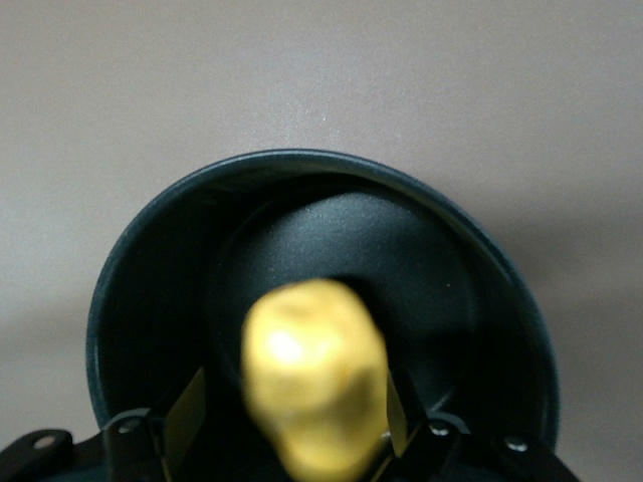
Input: Say which is more distant from the camera: the yellow potato located at column 316, row 377 or the surface at column 355, row 30. Return JSON.
Output: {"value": "surface at column 355, row 30"}
Input: The surface at column 600, row 25 from the surface at column 252, row 281, distance, in centimetres? Return JSON.
Output: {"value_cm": 21}
Input: how far past the surface at column 221, row 167 is the surface at column 157, row 364, depth-wise
I need it in centimetres. Return JSON.
Output: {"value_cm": 5}
Input: what is distance of the surface at column 240, row 300 to the camera
I need it in centimetres. Return JSON.
Output: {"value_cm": 22}
Input: What's the camera's distance to the surface at column 252, row 281, in centimetres? Return JSON.
Output: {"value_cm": 22}
Input: What's the z-distance of the surface at column 81, row 187 from the camera, in centimetres? Return JSON.
Output: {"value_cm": 24}
Input: How far off is the surface at column 600, row 25 from whoever took this picture, in centimetres? Return JSON.
Output: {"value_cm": 17}
Input: Estimate the distance that separates the surface at column 157, row 364 and the surface at column 81, row 187. I need it in centimetres. Return JSON.
Output: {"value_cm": 13}
